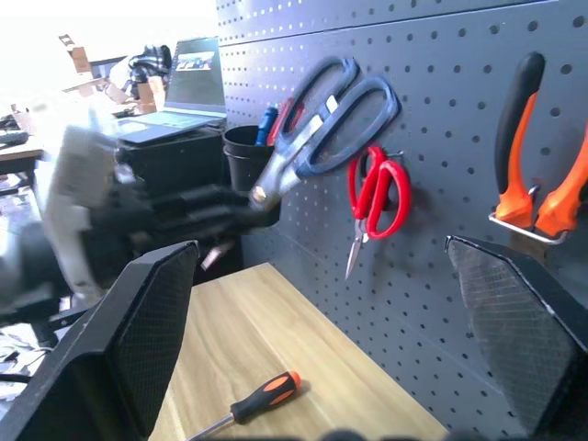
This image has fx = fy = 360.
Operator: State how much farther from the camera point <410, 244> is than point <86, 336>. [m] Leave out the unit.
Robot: 0.282
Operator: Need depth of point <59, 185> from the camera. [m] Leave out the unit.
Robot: 0.170
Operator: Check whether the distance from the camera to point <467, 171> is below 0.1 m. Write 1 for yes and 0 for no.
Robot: 0
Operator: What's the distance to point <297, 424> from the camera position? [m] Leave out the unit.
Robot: 0.391
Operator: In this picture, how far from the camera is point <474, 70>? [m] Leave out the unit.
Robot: 0.240
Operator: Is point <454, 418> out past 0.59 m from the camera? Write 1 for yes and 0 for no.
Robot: 0
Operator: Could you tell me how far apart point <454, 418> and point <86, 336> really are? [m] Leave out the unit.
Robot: 0.413
